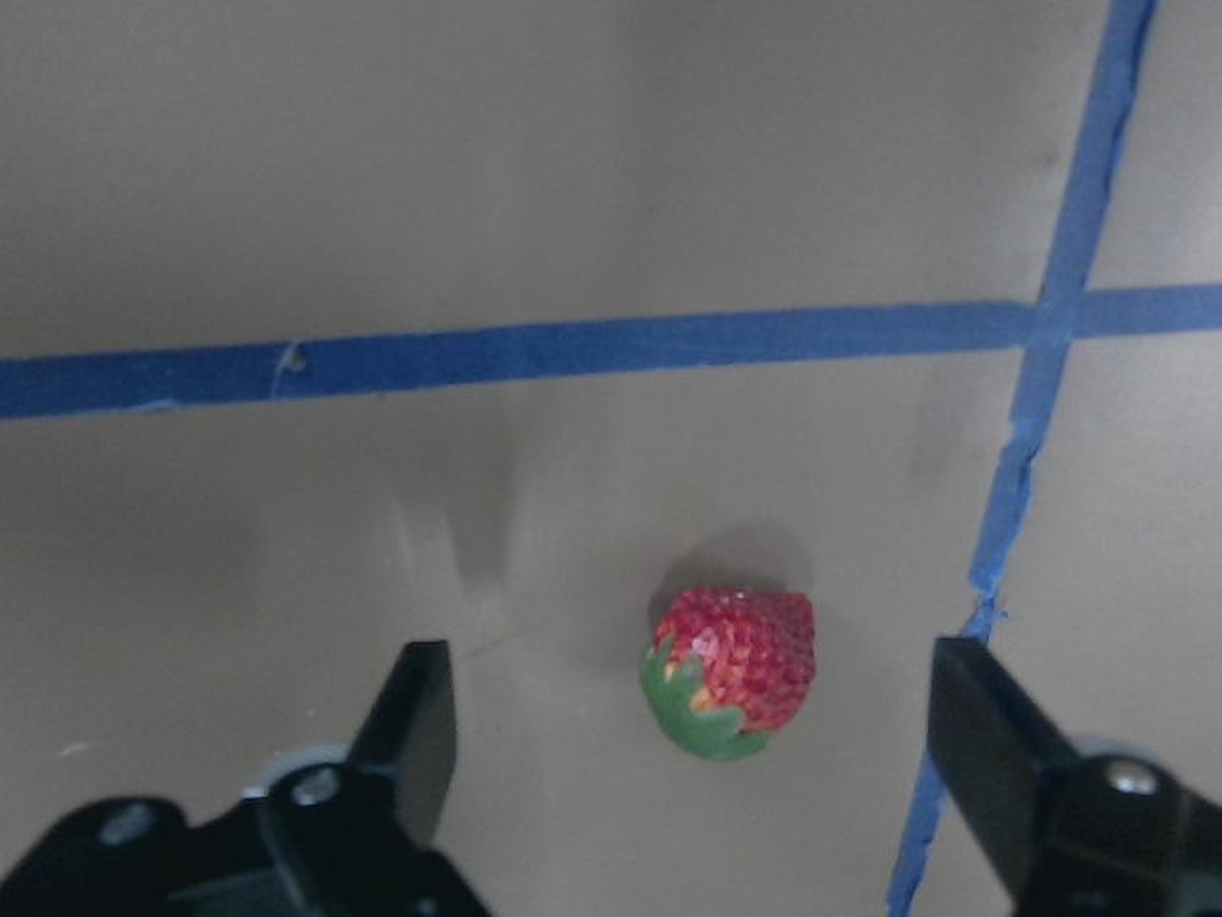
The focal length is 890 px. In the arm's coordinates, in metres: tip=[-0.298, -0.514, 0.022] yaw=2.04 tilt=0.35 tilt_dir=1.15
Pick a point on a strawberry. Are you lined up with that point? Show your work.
Strawberry: pixel (728, 669)
Going straight down, the gripper lands at: (686, 663)
Error right in the image ≈ 0.007 m
Error up in the image ≈ 0.000 m
Image right, in the arm's axes = (cos(yaw), sin(yaw)) = (cos(2.04), sin(2.04)) = (-0.452, 0.892)
Image up, in the arm's axes = (-sin(yaw), cos(yaw)) = (-0.892, -0.452)
Move = error right · image right + error up · image up = 0.007 · (-0.452, 0.892) + 0.000 · (-0.892, -0.452) = (-0.003, 0.006) m
Target = tip + move = (-0.298, -0.514) + (-0.003, 0.006) = (-0.301, -0.508) m
Distance to move = √((-0.003)² + 0.006²) = 0.007 m
Lined up (within 0.02 m)? 0.007 < 0.02, so yes
